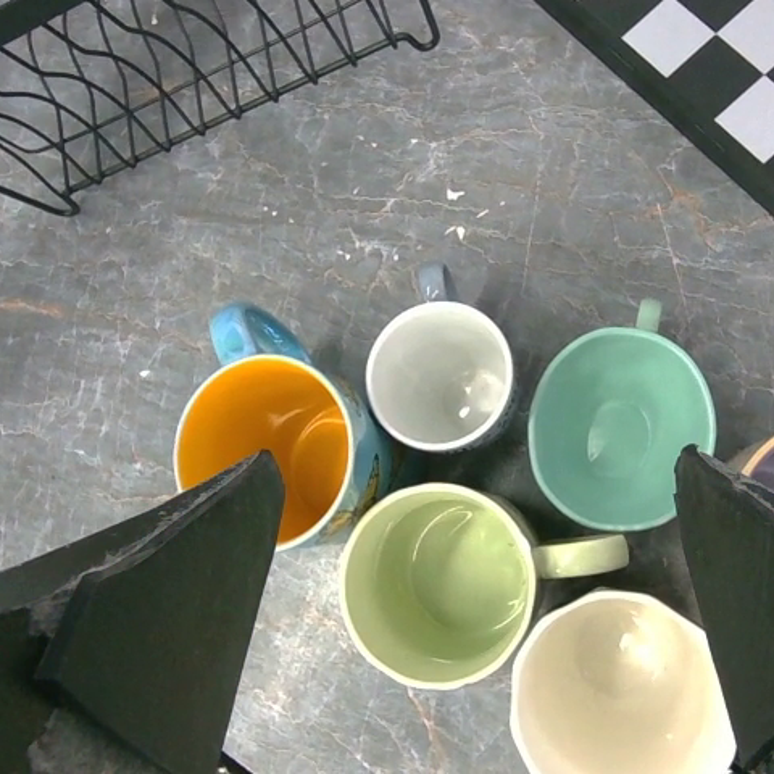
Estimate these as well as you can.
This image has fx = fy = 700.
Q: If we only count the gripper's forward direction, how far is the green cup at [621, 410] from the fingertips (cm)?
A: 15.0
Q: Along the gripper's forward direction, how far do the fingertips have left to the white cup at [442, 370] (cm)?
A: 14.6
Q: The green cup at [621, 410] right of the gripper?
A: yes
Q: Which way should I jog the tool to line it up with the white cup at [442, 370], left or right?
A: left
